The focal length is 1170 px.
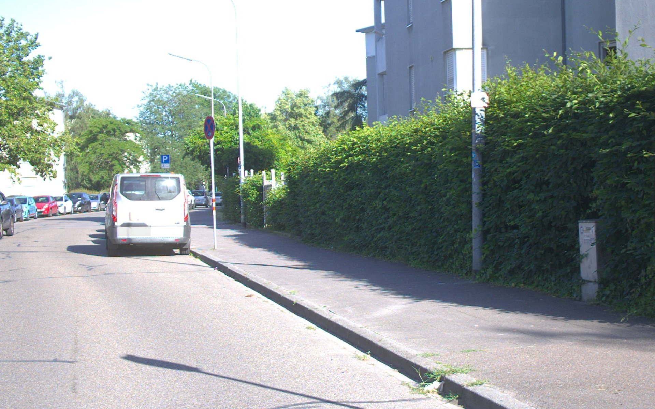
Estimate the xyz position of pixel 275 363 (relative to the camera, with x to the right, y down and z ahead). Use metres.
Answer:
(-0.44, 1.42, 10.19)

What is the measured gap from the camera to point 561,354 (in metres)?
9.39

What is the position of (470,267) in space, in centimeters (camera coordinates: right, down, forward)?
(215, 99, 1725)

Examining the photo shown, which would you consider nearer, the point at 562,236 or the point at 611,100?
the point at 611,100

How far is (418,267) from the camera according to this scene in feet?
62.7

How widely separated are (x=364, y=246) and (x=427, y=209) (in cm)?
483

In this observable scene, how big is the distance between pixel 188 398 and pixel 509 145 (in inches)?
317

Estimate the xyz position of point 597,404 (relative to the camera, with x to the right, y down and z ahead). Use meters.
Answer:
(1.70, 1.27, 7.31)

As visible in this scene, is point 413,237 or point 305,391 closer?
point 305,391

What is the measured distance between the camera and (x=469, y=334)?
35.8ft

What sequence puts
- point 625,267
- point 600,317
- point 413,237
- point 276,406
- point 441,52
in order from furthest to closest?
point 441,52 > point 413,237 > point 625,267 > point 600,317 > point 276,406

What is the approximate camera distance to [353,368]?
9.85 m

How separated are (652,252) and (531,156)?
303 cm

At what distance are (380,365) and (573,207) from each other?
436cm

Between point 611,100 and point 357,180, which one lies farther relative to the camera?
point 357,180

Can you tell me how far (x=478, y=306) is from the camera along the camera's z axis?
1311cm

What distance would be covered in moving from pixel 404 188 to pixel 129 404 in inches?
506

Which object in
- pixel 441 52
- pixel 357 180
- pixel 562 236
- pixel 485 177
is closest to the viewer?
pixel 562 236

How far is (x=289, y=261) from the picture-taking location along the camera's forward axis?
72.7 feet

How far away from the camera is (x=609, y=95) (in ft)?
39.9

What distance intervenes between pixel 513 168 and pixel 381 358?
530cm

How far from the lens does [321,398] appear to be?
8447 mm

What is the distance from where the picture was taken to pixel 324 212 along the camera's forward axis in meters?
27.7
